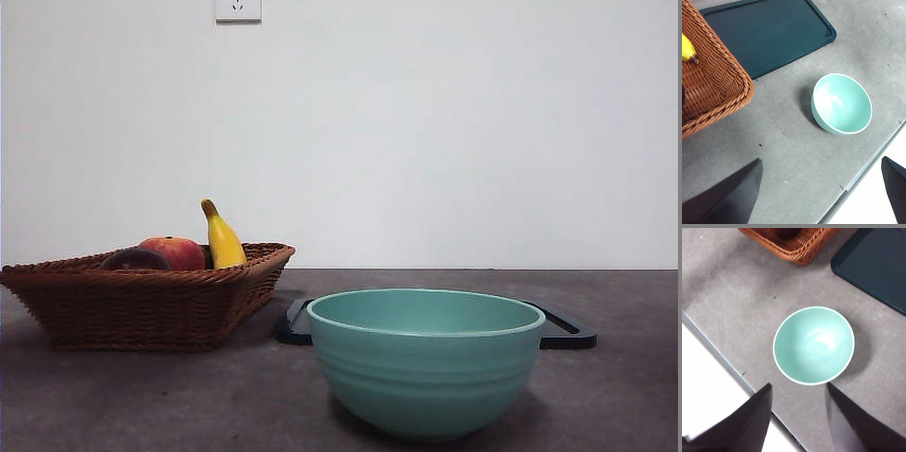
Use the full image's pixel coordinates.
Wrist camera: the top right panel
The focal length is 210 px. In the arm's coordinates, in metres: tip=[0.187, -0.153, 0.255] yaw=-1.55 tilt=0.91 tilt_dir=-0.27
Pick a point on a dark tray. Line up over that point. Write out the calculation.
Dark tray: pixel (768, 32)
Spot straight below the gripper: (769, 204)
Error right in the image ≈ -0.042 m
Error up in the image ≈ 0.324 m
Image right, in the arm's axes = (cos(yaw), sin(yaw)) = (cos(-1.55), sin(-1.55)) = (0.021, -1.000)
Image up, in the arm's axes = (-sin(yaw), cos(yaw)) = (1.000, 0.021)
Move = error right × image right + error up × image up = -0.042 × (0.021, -1.000) + 0.324 × (1.000, 0.021) = (0.323, 0.049) m
Goal = tip + move = (0.187, -0.153) + (0.323, 0.049) = (0.510, -0.104) m
Distance to move = √(0.323² + 0.049²) = 0.327 m
Lined up before the move (within 0.02 m)? 0.327 ≥ 0.02, so no
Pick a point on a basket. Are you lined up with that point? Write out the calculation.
Basket: pixel (712, 89)
Spot straight below the gripper: (769, 204)
Error right in the image ≈ -0.114 m
Error up in the image ≈ 0.166 m
Image right, in the arm's axes = (cos(yaw), sin(yaw)) = (cos(-1.55), sin(-1.55)) = (0.021, -1.000)
Image up, in the arm's axes = (-sin(yaw), cos(yaw)) = (1.000, 0.021)
Move = error right × image right + error up × image up = -0.114 × (0.021, -1.000) + 0.166 × (1.000, 0.021) = (0.164, 0.117) m
Goal = tip + move = (0.187, -0.153) + (0.164, 0.117) = (0.351, -0.036) m
Distance to move = √(0.164² + 0.117²) = 0.201 m
Lined up (within 0.02 m)? 0.201 ≥ 0.02, so no
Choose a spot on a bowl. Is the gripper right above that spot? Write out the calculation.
Bowl: pixel (842, 104)
Spot straight below the gripper: (769, 204)
Error right in the image ≈ 0.128 m
Error up in the image ≈ 0.198 m
Image right, in the arm's axes = (cos(yaw), sin(yaw)) = (cos(-1.55), sin(-1.55)) = (0.021, -1.000)
Image up, in the arm's axes = (-sin(yaw), cos(yaw)) = (1.000, 0.021)
Move = error right × image right + error up × image up = 0.128 × (0.021, -1.000) + 0.198 × (1.000, 0.021) = (0.201, -0.124) m
Goal = tip + move = (0.187, -0.153) + (0.201, -0.124) = (0.388, -0.277) m
Distance to move = √(0.201² + (-0.124)²) = 0.236 m
Lined up (within 0.02 m)? 0.236 ≥ 0.02, so no
